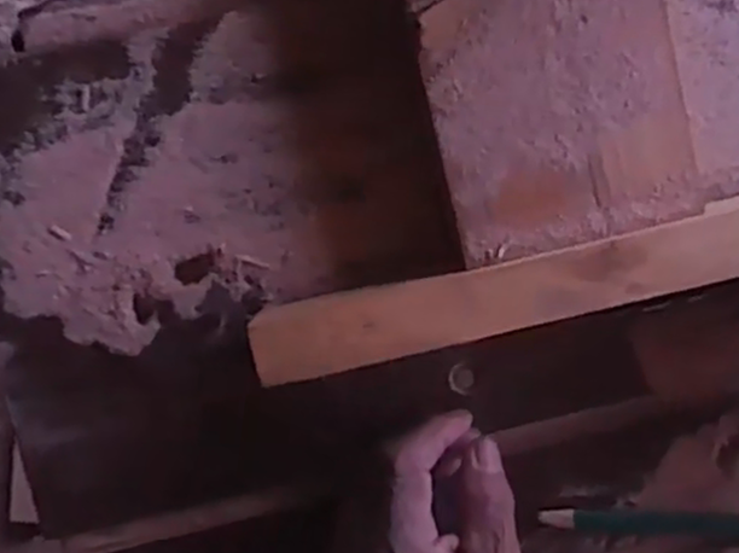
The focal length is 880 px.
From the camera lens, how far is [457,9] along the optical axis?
39.7 cm

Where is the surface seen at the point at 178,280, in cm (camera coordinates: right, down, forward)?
(-9.4, 0.2, 45.6)

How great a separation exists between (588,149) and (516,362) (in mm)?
124

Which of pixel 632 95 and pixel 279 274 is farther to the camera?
pixel 279 274

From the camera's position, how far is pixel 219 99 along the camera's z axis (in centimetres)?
45.0

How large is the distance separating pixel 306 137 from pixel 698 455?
0.270 metres

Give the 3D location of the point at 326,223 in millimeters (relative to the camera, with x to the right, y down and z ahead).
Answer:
(-20, -27, 449)

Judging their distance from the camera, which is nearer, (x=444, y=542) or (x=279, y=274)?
(x=444, y=542)

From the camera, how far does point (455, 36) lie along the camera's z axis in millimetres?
397

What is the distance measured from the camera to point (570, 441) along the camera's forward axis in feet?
1.534

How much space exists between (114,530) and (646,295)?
296 mm

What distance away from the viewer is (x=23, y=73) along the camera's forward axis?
1.474 feet

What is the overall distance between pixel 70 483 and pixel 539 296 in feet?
0.842

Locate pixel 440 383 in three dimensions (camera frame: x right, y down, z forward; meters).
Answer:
(0.039, 0.057, 0.464)

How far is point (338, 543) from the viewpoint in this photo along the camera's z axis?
0.450m

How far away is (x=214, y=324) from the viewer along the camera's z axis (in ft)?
1.505

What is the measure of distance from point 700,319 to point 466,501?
16.0cm

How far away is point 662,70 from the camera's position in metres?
0.398

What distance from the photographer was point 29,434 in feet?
1.505

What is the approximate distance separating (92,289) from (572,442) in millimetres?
262

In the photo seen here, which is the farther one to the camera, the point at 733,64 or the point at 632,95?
the point at 733,64
